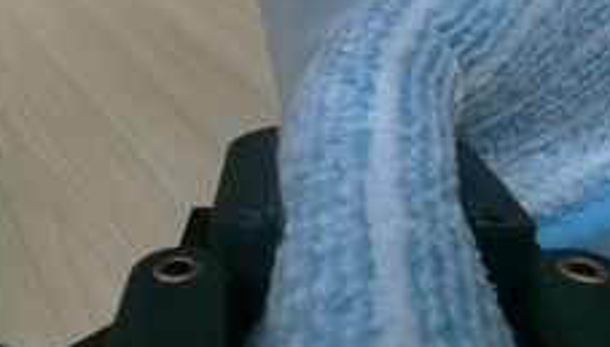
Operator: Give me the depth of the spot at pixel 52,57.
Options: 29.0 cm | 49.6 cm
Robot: 29.0 cm
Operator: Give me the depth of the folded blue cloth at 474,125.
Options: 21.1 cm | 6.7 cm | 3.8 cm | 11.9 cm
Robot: 11.9 cm
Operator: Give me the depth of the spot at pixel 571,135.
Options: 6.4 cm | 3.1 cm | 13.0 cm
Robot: 13.0 cm
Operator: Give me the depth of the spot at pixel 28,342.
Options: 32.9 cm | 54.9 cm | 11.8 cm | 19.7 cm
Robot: 19.7 cm
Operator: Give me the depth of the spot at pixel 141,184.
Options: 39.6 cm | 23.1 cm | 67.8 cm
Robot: 23.1 cm
